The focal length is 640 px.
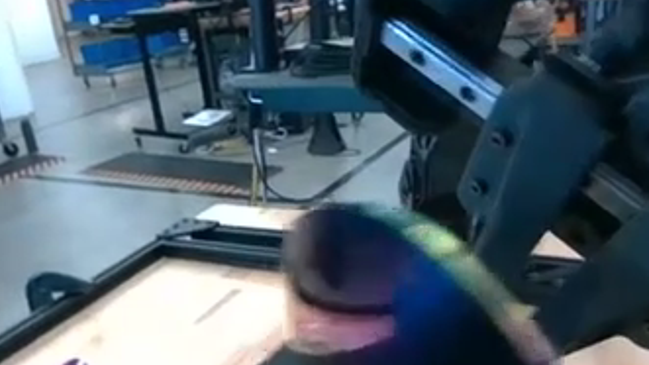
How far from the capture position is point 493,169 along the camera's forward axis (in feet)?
0.586

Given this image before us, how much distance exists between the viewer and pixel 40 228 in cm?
351.0

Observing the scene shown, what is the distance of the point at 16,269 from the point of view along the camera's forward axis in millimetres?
3006

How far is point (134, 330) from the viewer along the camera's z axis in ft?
2.106

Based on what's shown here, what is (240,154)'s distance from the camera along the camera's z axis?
178.55 inches

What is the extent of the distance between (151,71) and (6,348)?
4312mm

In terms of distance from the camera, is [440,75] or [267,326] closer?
[440,75]

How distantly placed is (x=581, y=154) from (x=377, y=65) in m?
0.080

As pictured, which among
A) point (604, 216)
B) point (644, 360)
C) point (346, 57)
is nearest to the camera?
point (604, 216)

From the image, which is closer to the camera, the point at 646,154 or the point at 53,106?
the point at 646,154

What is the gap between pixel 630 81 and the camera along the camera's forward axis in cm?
16.4

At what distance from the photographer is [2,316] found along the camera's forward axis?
8.370ft

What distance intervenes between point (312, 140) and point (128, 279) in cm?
356.6

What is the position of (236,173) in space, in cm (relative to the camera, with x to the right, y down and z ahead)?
(-56.4, -4.8, 409.0)

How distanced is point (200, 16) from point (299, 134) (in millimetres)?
1092

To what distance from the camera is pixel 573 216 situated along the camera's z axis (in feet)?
0.589

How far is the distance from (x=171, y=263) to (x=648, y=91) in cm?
69.9

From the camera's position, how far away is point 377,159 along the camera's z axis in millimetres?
3901

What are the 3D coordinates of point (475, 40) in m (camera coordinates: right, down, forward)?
(0.044, -0.040, 0.189)

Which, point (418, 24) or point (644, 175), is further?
point (418, 24)

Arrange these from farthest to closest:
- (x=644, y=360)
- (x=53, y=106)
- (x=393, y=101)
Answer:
(x=53, y=106) → (x=644, y=360) → (x=393, y=101)

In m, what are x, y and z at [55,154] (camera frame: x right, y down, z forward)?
(-2.072, -0.211, 4.922)

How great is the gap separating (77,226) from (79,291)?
3005 mm
